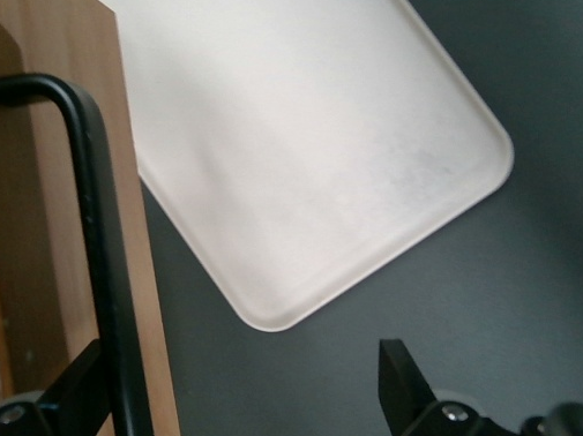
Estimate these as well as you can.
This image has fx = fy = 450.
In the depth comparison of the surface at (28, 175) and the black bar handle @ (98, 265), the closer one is the black bar handle @ (98, 265).
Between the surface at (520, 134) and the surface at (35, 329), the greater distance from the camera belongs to the surface at (520, 134).
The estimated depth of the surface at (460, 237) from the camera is 38 centimetres.
